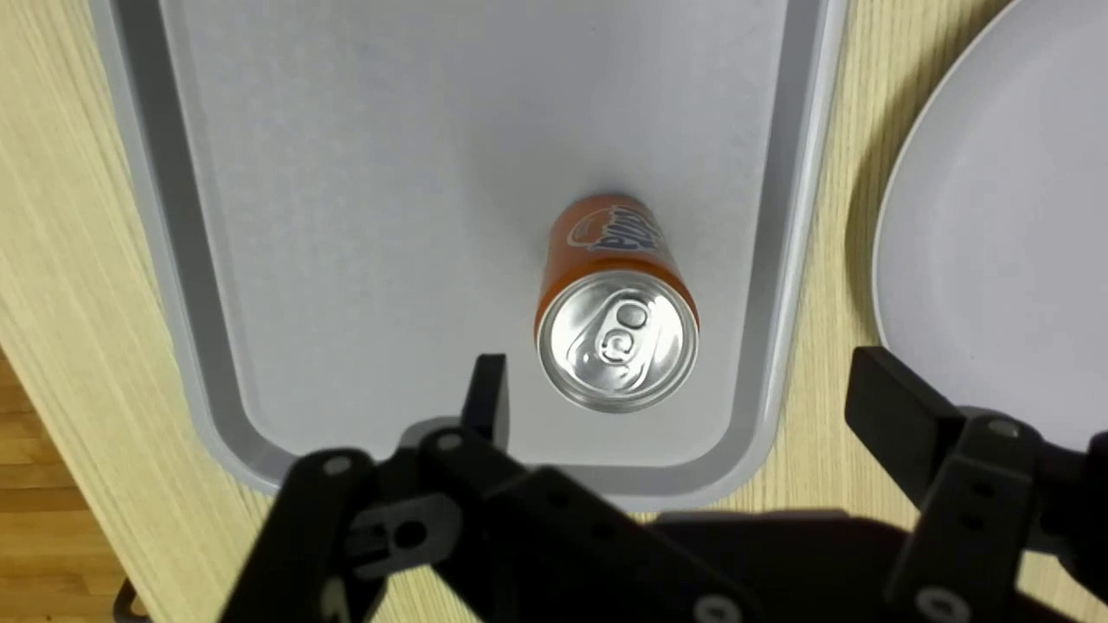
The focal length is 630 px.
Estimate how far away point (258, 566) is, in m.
0.082
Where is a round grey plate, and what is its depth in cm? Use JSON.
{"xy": [990, 252], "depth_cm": 30.2}
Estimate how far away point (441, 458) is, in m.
0.106
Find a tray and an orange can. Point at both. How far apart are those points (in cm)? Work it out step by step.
Tray: at (367, 139), depth ≈ 29.0 cm
Orange can: at (617, 323), depth ≈ 20.8 cm
Offset across the image ≈ 13.5 cm
Depth offset = 29.0 - 20.8 = 8.2 cm
Distance = sqrt(offset across the image^2 + depth offset^2) = sqrt(13.5^2 + 8.2^2) = 15.8 cm
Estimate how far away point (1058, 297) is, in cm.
31.0
